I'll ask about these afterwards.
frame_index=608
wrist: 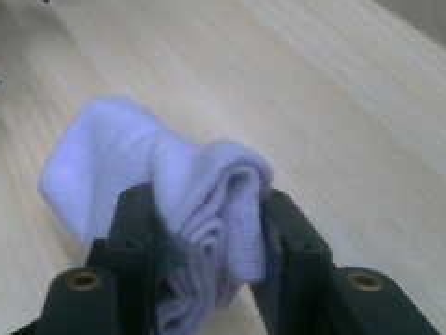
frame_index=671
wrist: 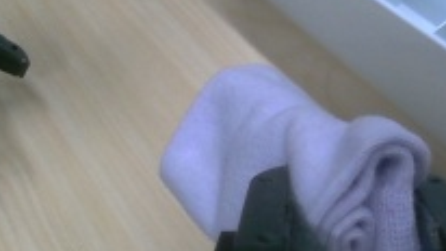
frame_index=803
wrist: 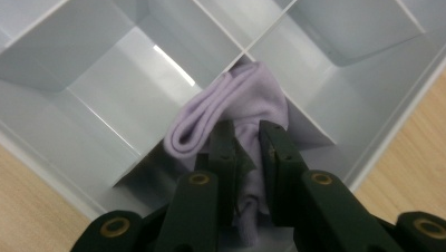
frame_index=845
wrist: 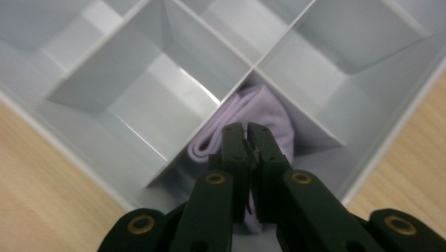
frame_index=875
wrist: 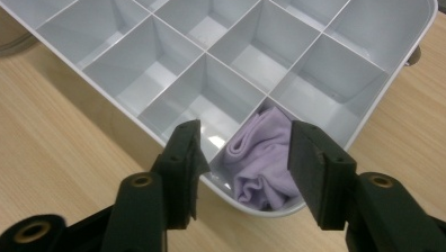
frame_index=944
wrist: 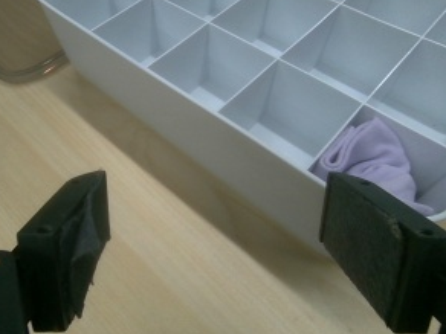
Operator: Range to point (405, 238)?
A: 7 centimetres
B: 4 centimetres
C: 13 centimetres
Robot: A
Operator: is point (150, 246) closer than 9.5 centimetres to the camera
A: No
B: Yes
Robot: A
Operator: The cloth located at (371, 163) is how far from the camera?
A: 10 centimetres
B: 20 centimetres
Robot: B
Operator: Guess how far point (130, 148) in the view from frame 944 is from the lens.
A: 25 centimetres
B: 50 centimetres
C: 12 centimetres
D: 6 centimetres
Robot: A
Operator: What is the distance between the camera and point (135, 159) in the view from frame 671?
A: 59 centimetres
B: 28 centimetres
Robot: B
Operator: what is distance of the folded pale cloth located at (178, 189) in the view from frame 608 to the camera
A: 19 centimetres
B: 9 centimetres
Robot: B
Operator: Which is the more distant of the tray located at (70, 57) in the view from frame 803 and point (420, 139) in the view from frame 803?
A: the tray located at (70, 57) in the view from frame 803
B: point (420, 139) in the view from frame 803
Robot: B
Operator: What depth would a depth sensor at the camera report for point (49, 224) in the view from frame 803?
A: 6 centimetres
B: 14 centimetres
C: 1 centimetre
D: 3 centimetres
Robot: B
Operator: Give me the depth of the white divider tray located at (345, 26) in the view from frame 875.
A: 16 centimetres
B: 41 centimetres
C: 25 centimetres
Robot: C
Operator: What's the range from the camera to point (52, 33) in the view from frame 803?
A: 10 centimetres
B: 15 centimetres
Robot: A
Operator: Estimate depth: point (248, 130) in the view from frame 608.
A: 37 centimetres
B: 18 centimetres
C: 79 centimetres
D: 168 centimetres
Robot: B
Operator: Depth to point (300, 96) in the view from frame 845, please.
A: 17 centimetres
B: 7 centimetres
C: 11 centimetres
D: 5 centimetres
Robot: A
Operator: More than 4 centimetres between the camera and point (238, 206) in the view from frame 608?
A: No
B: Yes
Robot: B
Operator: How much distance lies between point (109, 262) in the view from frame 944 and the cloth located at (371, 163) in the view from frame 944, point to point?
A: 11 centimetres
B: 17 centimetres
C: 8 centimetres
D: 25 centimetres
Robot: B
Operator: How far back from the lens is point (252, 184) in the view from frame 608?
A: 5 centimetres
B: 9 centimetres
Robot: B
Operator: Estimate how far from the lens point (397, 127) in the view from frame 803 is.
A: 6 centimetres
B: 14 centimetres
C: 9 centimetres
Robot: C
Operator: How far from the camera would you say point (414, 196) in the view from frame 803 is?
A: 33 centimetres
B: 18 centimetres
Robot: B
